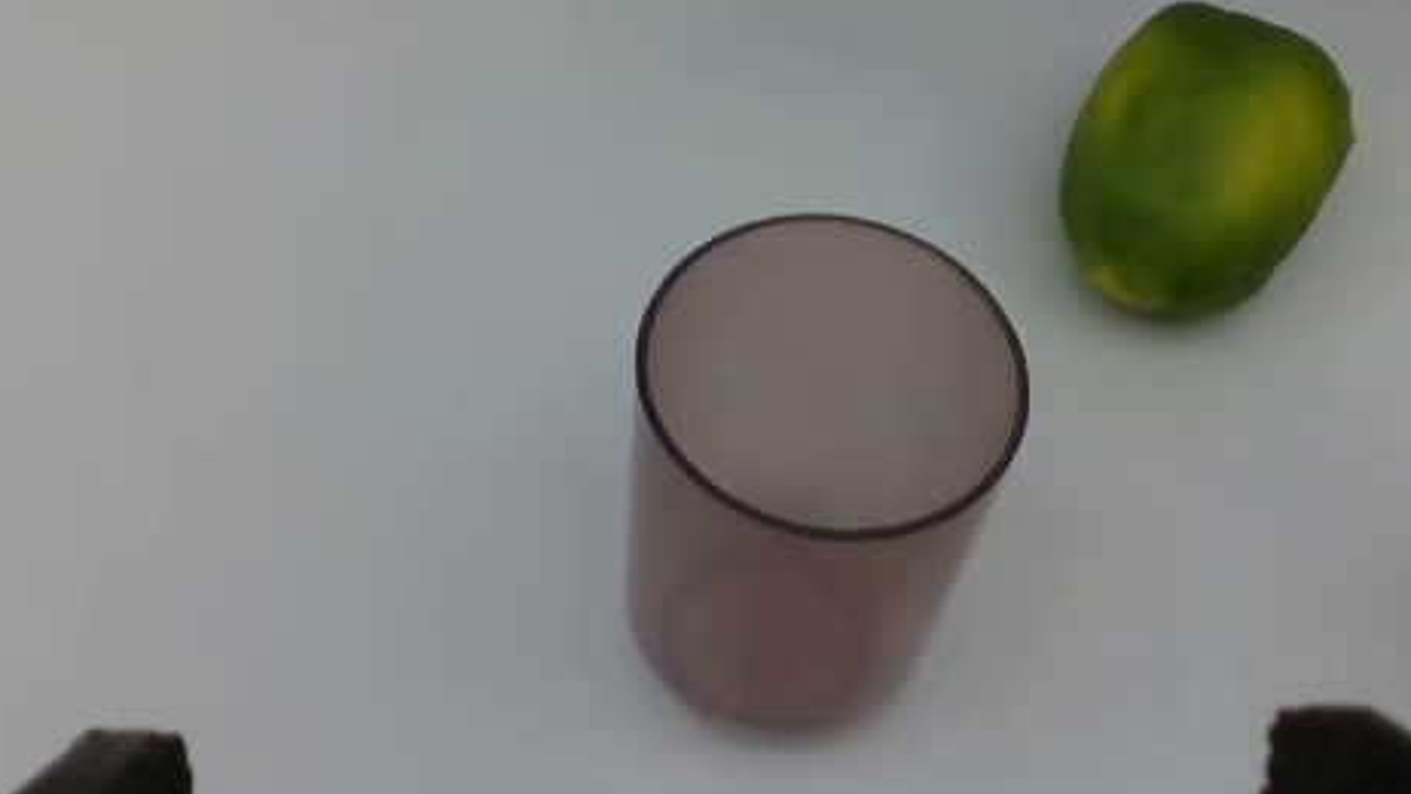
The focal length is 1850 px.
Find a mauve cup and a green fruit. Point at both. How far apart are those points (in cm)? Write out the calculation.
Mauve cup: pixel (829, 374), depth ~ 37.1 cm
Green fruit: pixel (1217, 132), depth ~ 43.0 cm
Gap in the image plane ~ 10.9 cm
Depth gap = 43.0 - 37.1 = 5.9 cm
Total distance = sqrt(gap in the image plane**2 + depth gap**2) = sqrt(10.9**2 + 5.9**2) = 12.4 cm
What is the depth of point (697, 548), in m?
0.329
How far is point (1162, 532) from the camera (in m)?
0.431
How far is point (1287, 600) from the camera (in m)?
0.424
